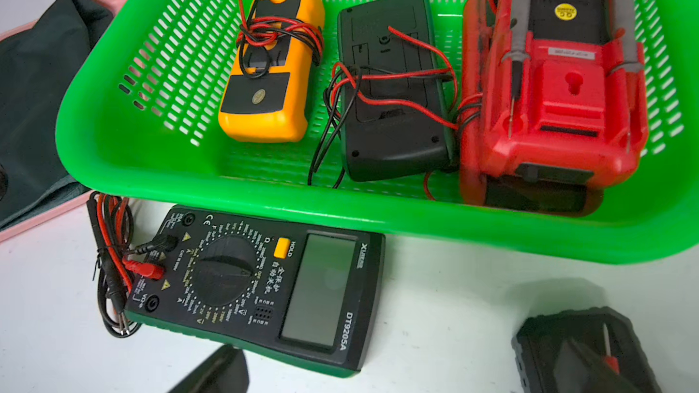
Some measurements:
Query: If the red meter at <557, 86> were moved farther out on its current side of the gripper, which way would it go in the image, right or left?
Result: right
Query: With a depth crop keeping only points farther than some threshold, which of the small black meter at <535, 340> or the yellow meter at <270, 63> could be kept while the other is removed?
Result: the yellow meter
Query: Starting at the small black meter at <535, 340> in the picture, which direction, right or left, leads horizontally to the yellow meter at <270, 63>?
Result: left
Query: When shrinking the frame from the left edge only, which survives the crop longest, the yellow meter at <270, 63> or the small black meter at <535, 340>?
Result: the small black meter
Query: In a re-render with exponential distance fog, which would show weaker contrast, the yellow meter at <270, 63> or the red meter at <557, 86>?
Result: the yellow meter
